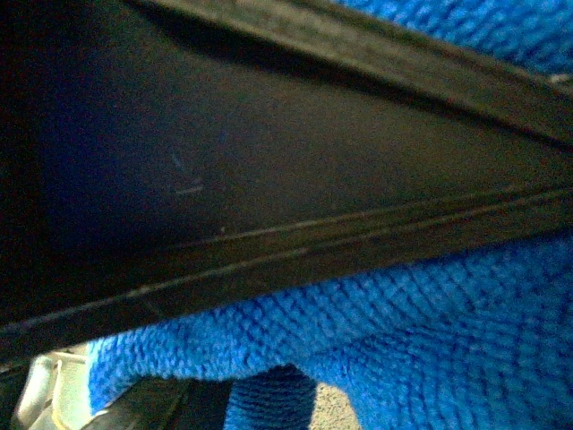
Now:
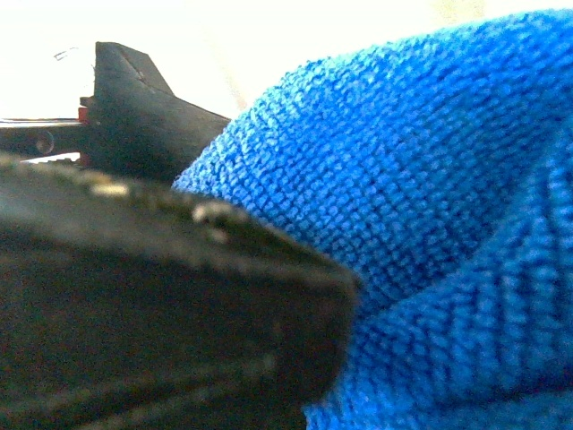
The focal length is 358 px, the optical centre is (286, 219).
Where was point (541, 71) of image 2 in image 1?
out of view
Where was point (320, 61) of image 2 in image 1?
out of view
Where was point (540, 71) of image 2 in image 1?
out of view
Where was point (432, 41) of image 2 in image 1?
out of view
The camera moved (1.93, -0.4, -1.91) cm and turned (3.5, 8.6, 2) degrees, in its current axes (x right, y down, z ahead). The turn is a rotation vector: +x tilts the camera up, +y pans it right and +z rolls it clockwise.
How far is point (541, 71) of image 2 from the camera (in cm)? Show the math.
Match in image 1: out of view, so can't triangulate
Estimated depth ≈ 6.0 cm
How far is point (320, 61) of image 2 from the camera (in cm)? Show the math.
Match in image 1: out of view, so can't triangulate
Estimated depth ≈ 7.3 cm
